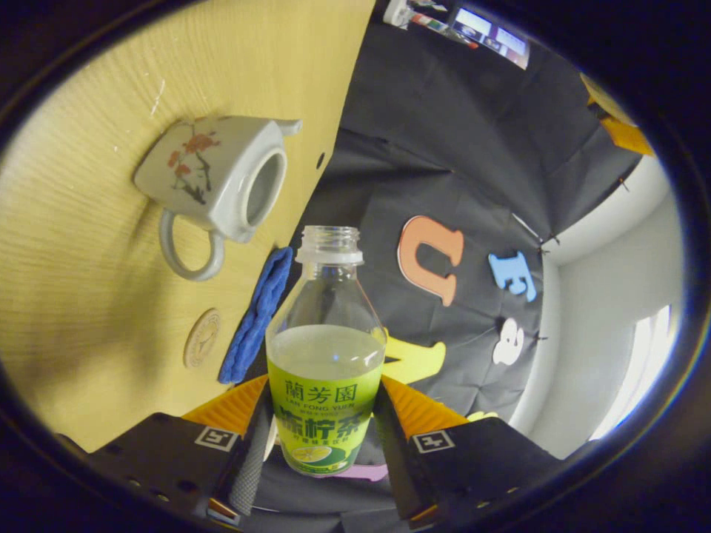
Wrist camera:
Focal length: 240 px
Query: which one closer to camera, pixel (388, 178) or pixel (315, 383)?
Result: pixel (315, 383)
Query: which one closer to camera, pixel (406, 249) or pixel (358, 340)?
Result: pixel (358, 340)
Query: which one closer to camera, pixel (266, 247) or pixel (275, 324)?
Result: pixel (275, 324)
